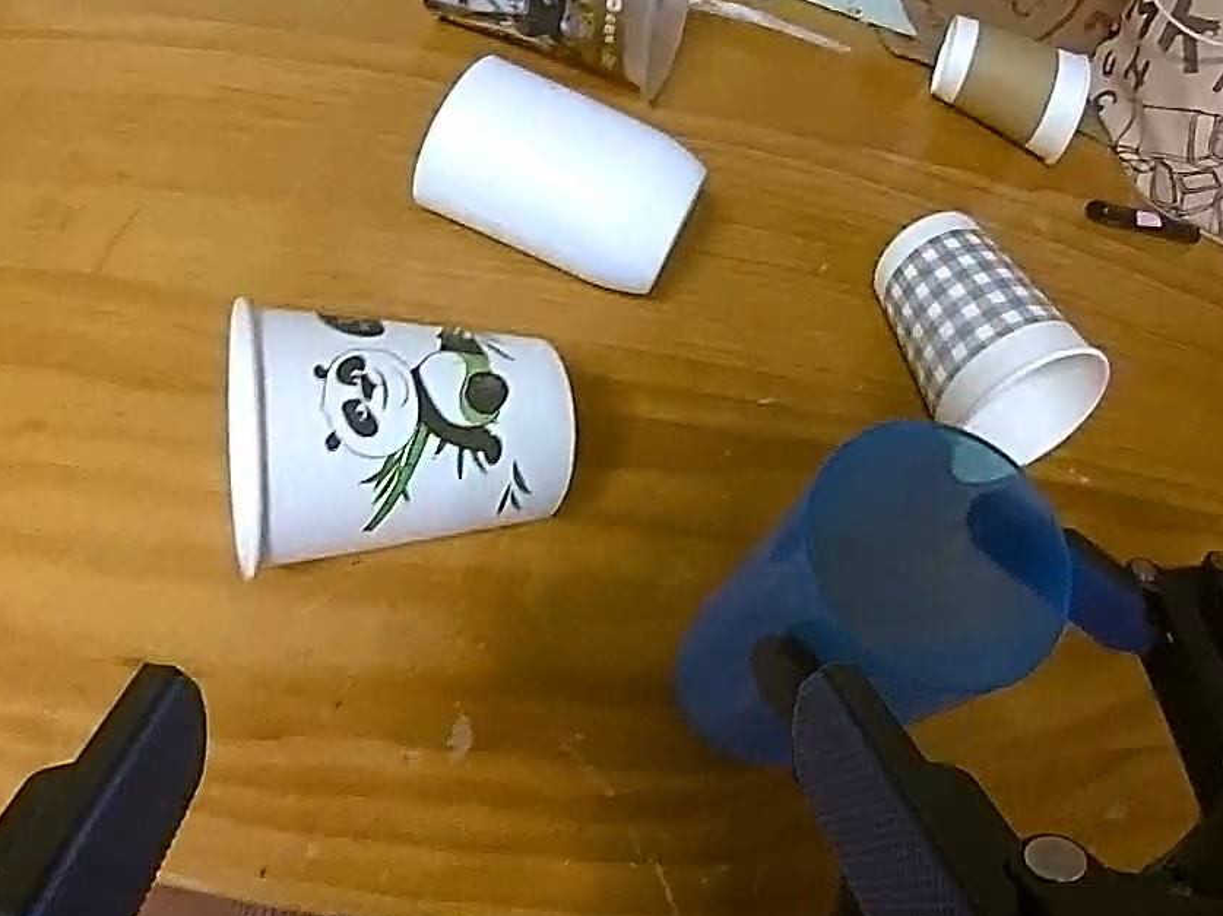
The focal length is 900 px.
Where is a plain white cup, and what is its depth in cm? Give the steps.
Location: (563, 173)
Endpoints: (431, 118), (683, 232)
Size in the image = sqrt((683 - 431)**2 + (232 - 118)**2) = 277 px
True size ~ 9.1 cm
Distance = focal length * true size / size in the image = 900 * 9.1 / 277 = 29.6 cm
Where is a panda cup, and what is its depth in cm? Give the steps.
Location: (401, 449)
Endpoints: (227, 438), (577, 438)
Size in the image = 577 - 227 = 350 px
True size ~ 8.8 cm
Distance = focal length * true size / size in the image = 900 * 8.8 / 350 = 22.6 cm
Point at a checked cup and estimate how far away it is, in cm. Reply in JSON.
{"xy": [987, 330], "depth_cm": 28.4}
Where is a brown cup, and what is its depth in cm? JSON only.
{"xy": [1014, 78], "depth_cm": 40.3}
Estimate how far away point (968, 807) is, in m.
0.08
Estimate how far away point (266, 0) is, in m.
0.39
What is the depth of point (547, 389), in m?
0.23
